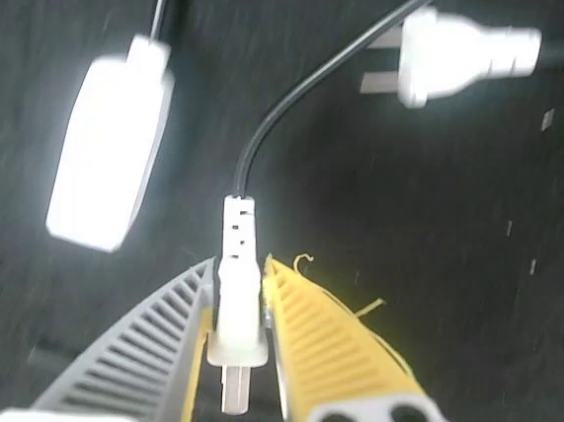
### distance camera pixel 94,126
10.5 centimetres

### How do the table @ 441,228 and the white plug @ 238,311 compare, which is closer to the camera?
the white plug

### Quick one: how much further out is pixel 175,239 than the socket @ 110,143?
4.4 centimetres

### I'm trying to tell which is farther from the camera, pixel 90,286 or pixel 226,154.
pixel 90,286

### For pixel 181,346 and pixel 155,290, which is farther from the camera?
pixel 155,290

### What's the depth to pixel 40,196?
14.0 centimetres

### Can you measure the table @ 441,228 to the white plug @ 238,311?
7.8 centimetres

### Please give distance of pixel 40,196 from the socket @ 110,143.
4.9 centimetres

